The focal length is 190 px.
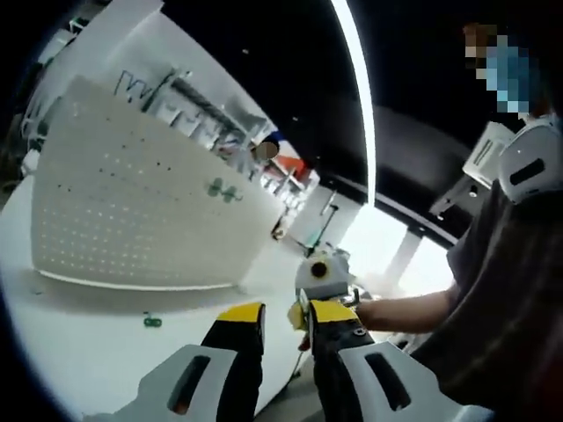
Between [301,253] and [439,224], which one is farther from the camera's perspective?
[439,224]

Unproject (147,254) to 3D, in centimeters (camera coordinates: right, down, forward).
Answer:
(-30.7, 8.9, 32.9)

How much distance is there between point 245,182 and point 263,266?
704 mm

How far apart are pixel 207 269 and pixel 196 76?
2.832 metres

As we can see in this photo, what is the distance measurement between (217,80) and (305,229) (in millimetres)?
4329

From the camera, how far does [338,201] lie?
5.625 metres

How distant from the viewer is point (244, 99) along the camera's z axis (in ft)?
9.210

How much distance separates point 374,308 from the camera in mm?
275

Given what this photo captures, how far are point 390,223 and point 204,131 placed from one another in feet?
16.872

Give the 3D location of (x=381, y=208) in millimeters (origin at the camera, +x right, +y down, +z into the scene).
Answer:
(2876, -177, 5027)

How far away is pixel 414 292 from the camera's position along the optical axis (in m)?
4.018

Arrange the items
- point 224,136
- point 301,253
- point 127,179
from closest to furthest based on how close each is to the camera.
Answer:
point 127,179 → point 301,253 → point 224,136

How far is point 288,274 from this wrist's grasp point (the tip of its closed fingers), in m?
1.106

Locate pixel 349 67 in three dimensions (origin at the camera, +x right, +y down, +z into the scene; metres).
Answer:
(0.735, -1.662, 1.521)

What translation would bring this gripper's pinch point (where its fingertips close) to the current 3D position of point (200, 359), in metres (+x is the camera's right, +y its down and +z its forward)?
(-0.028, 0.003, -0.076)

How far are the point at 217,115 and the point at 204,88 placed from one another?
0.528 m

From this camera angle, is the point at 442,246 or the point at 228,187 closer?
the point at 228,187

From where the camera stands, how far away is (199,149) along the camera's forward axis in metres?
0.331

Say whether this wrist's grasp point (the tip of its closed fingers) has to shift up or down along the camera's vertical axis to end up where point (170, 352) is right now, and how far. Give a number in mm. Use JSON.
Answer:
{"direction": "down", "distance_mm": 219}

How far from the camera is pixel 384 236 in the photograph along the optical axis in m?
4.809

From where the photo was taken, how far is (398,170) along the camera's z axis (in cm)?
307.0

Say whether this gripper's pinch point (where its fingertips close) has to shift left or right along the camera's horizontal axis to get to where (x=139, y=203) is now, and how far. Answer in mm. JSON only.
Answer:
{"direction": "left", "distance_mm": 271}

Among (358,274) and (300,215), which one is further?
(300,215)

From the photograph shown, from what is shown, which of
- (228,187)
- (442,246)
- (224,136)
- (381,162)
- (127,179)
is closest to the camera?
(127,179)

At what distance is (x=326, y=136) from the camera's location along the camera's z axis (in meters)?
3.301

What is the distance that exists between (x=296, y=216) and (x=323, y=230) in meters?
3.053

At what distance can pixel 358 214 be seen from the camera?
527.1 cm
